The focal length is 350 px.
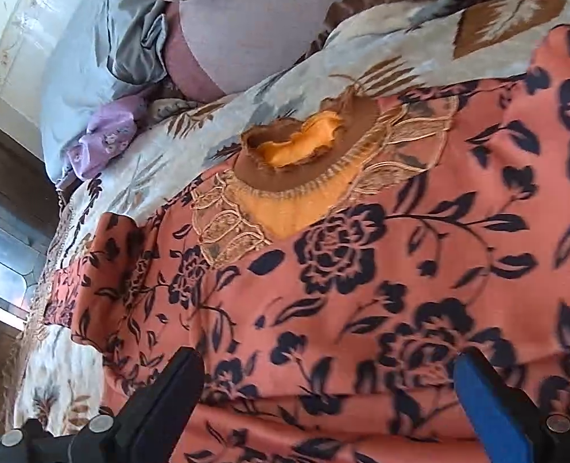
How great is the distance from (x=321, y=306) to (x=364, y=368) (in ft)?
0.158

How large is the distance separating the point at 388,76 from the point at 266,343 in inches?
10.60

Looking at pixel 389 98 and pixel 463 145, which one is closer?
pixel 463 145

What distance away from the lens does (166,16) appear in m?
0.516

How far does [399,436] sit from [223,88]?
1.820 feet

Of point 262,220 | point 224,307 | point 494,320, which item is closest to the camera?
point 494,320

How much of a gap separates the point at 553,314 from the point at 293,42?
0.480 m

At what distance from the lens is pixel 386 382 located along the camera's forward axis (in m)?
0.155

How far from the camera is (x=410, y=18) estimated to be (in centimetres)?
34.7

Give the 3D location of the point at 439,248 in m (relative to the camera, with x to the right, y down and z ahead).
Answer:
(0.083, 0.009, 0.178)

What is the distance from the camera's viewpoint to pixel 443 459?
0.358 feet

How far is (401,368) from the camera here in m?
0.154

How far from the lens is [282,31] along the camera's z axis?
458mm

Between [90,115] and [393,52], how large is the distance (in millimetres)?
615

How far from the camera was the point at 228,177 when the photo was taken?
35.6 centimetres

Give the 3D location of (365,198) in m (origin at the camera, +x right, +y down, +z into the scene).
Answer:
(0.053, -0.022, 0.228)

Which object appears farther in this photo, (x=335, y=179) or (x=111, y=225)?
(x=111, y=225)

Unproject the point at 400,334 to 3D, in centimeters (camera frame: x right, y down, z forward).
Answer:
(5.6, 5.1, 16.3)

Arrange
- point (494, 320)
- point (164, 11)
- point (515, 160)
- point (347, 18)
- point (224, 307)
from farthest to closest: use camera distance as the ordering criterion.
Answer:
1. point (164, 11)
2. point (347, 18)
3. point (224, 307)
4. point (515, 160)
5. point (494, 320)

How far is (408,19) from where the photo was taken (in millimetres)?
349

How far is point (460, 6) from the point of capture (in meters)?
0.305

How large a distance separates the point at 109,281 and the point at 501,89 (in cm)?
43.5

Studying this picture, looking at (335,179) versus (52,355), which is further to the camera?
(52,355)
